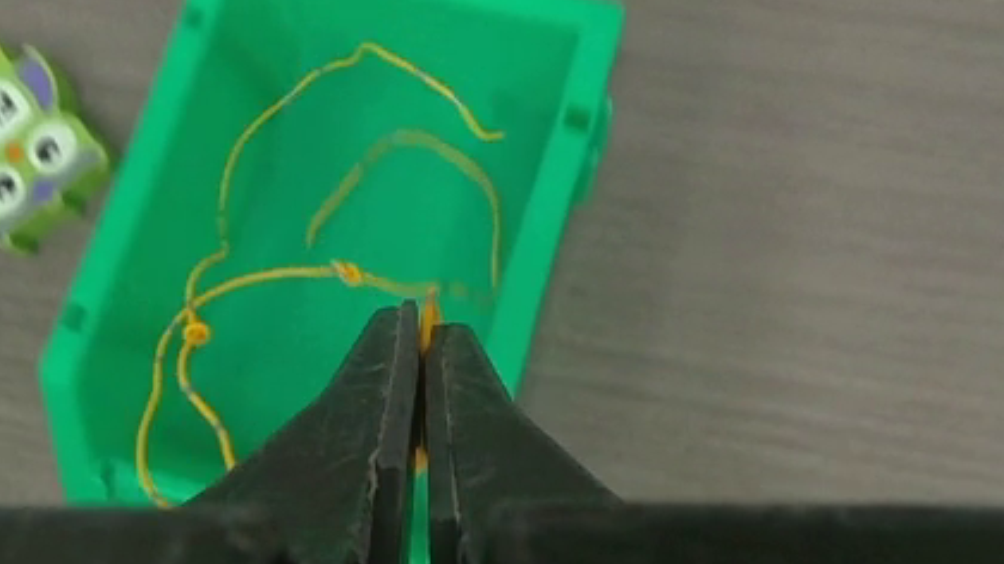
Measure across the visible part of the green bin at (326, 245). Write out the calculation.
True size ≈ 12.0 cm
Edge pixels: (121, 172), (535, 320)
Apparent size = √((535 − 121)² + (320 − 172)²) = 440 px
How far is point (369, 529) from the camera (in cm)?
7.4
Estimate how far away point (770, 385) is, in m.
0.33
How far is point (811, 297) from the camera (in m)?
0.34
